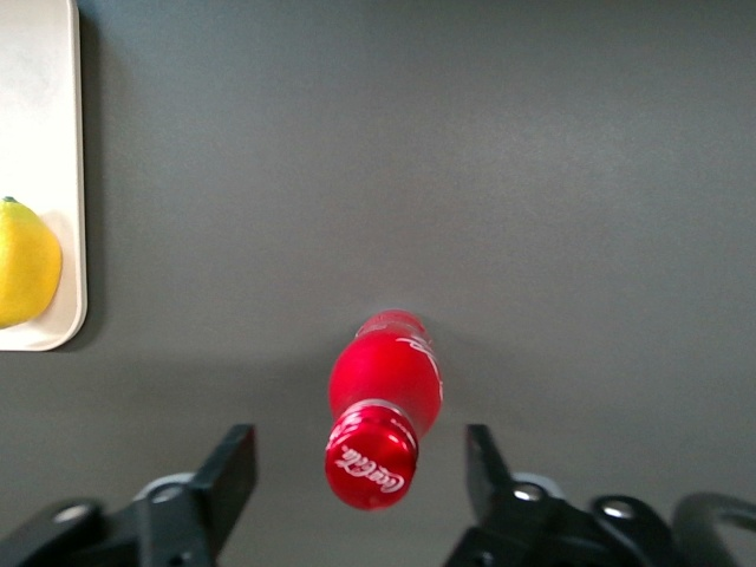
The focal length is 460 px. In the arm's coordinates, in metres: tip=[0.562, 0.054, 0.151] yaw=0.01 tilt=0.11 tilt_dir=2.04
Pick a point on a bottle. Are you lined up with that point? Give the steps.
Bottle: pixel (384, 403)
Going straight down, the gripper lands at: (354, 440)
Error right in the image ≈ 0.011 m
Error up in the image ≈ 0.017 m
Image right, in the arm's axes = (cos(yaw), sin(yaw)) = (cos(0.01), sin(0.01)) = (1.000, 0.010)
Image up, in the arm's axes = (-sin(yaw), cos(yaw)) = (-0.010, 1.000)
Move = error right × image right + error up × image up = 0.011 × (1.000, 0.010) + 0.017 × (-0.010, 1.000) = (0.011, 0.017) m
New position = tip + move = (0.562, 0.054) + (0.011, 0.017) = (0.573, 0.071) m
Distance to move = √(0.011² + 0.017²) = 0.02025 m
Lined up (within 0.02 m)? 0.02025 ≥ 0.02, so no
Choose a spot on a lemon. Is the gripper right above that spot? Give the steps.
Lemon: pixel (24, 262)
Going straight down, the gripper lands at: (354, 440)
Error right in the image ≈ -0.221 m
Error up in the image ≈ 0.067 m
Image right, in the arm's axes = (cos(yaw), sin(yaw)) = (cos(0.01), sin(0.01)) = (1.000, 0.010)
Image up, in the arm's axes = (-sin(yaw), cos(yaw)) = (-0.010, 1.000)
Move = error right × image right + error up × image up = -0.221 × (1.000, 0.010) + 0.067 × (-0.010, 1.000) = (-0.222, 0.065) m
New position = tip + move = (0.562, 0.054) + (-0.222, 0.065) = (0.340, 0.119) m
Distance to move = √((-0.222)² + 0.065²) = 0.231 m
Lined up (within 0.02 m)? 0.231 ≥ 0.02, so no
